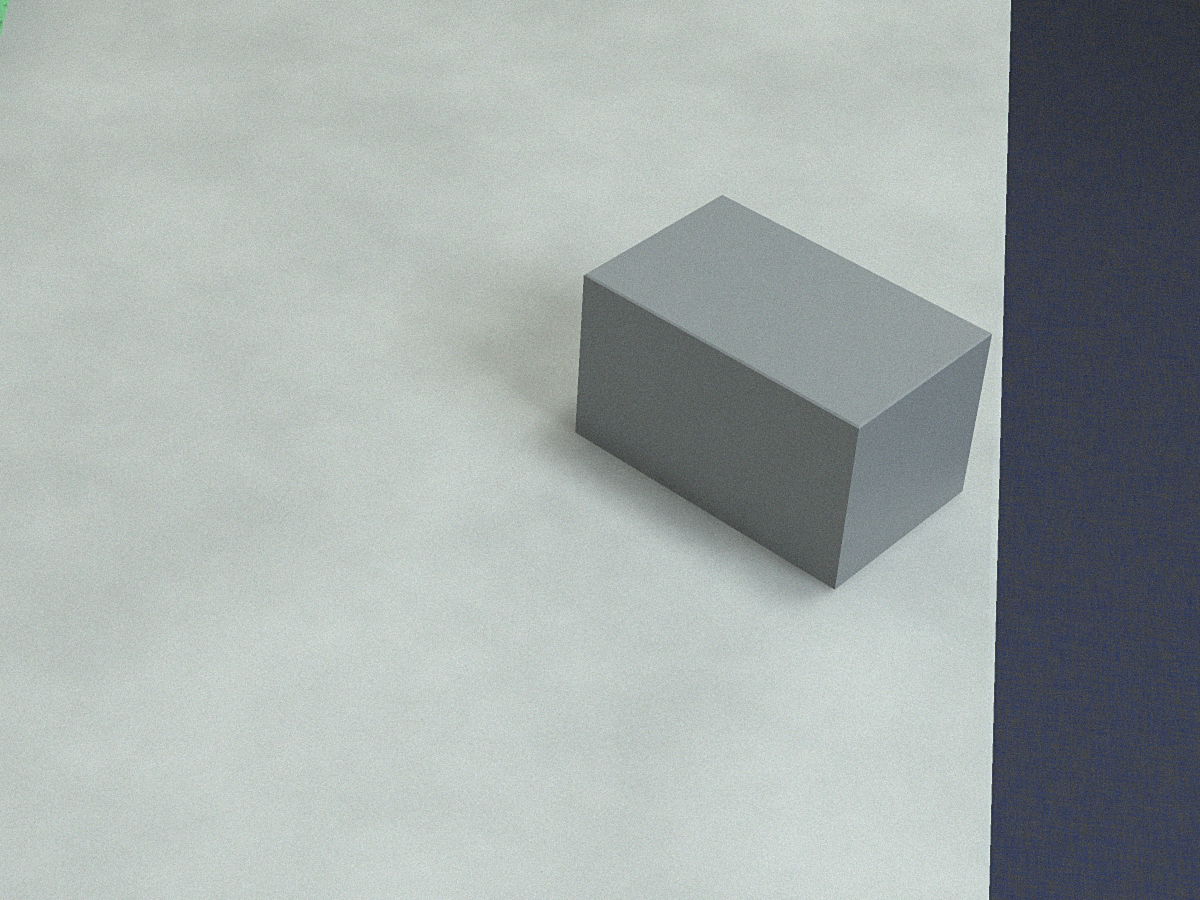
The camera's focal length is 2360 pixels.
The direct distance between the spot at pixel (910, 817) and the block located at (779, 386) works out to 0.104 m.
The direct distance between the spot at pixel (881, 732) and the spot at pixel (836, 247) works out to 0.195 m.
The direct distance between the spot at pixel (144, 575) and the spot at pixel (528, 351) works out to 0.130 m.
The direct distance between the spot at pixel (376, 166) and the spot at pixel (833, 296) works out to 0.184 m.
